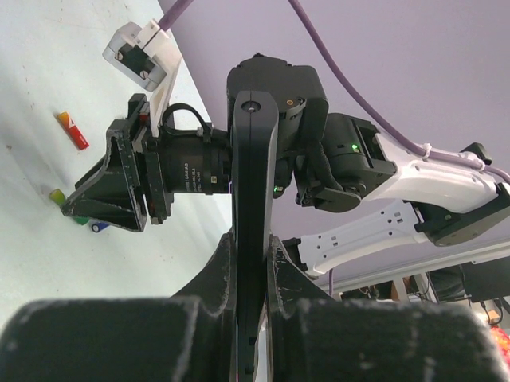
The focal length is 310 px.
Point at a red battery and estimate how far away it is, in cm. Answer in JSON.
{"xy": [72, 130], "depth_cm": 33.8}
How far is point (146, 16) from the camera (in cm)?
61.3
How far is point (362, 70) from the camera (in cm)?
71.4
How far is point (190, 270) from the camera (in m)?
0.474
